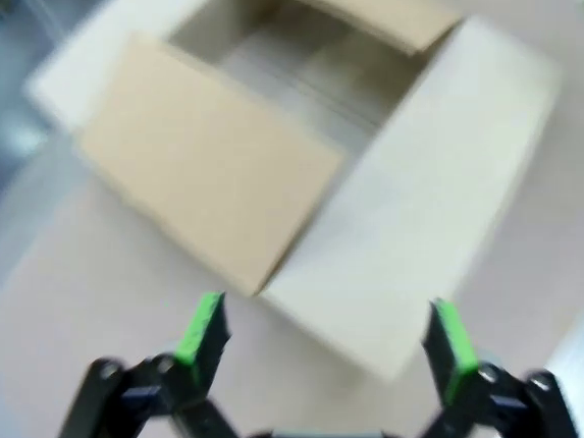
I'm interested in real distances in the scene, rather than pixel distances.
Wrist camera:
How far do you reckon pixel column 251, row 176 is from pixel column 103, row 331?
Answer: 28 cm
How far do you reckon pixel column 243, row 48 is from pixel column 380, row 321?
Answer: 40 cm
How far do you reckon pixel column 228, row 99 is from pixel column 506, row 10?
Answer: 50 cm
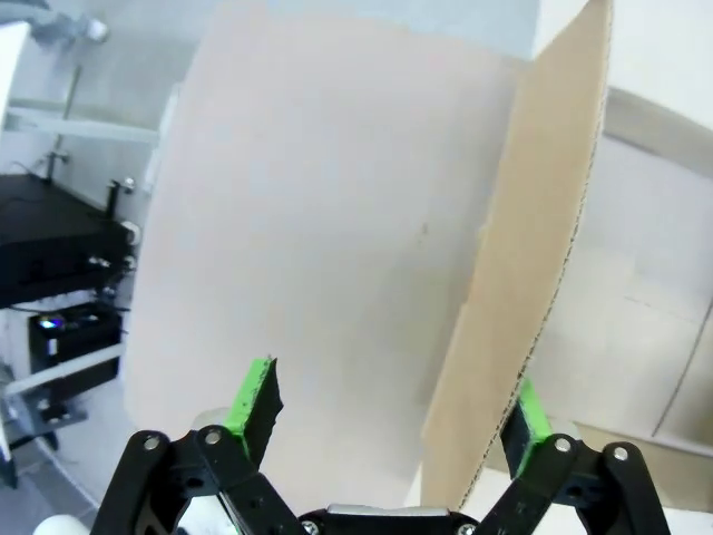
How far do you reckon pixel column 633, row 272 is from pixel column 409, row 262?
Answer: 20 cm
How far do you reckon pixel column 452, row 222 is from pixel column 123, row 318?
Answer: 188 cm
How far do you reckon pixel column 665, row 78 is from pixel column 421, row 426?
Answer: 40 cm
